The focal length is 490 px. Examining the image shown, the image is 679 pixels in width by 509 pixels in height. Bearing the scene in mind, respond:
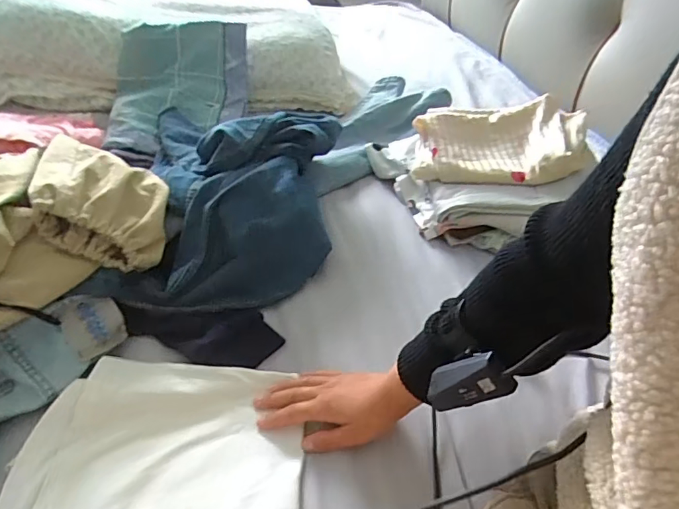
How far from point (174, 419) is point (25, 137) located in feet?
1.719

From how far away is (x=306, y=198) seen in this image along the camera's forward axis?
728 millimetres

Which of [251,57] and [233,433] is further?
[251,57]

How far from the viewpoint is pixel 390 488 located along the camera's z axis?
0.457 meters

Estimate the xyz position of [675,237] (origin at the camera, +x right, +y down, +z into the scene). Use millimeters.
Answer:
(115, -6, 163)

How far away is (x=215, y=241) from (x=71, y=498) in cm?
30.6

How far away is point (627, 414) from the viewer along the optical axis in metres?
0.174

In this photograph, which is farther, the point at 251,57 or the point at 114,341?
the point at 251,57

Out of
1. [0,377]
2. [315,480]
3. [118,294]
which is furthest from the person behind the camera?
[118,294]

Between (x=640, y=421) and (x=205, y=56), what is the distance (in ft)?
3.463

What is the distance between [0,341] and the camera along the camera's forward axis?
0.534 m

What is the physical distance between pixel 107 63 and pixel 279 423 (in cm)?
83.8

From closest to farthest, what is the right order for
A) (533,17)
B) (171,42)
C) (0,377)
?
(0,377) → (171,42) → (533,17)

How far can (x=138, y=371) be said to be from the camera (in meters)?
0.546

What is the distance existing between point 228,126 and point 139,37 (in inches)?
17.83

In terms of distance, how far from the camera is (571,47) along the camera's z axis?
1238 mm

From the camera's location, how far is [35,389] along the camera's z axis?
518mm

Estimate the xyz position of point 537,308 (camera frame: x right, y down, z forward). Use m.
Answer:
(0.149, 0.041, 0.359)

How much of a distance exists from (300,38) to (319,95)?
5.97 inches

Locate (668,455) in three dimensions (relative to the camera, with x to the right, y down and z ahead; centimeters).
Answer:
(11.6, 7.1, 16.3)

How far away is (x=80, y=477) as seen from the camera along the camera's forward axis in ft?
1.498

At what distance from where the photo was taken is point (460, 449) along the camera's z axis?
56.0 cm
